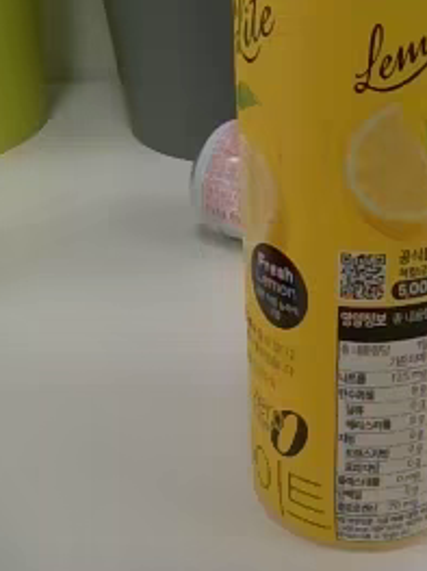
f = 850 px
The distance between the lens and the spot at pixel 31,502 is 26.0cm.
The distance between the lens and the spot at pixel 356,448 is 21.1cm.
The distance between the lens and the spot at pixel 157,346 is 32.7cm.
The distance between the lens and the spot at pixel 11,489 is 26.5cm.
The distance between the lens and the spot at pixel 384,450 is 21.0cm.
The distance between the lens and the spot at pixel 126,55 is 48.3cm.
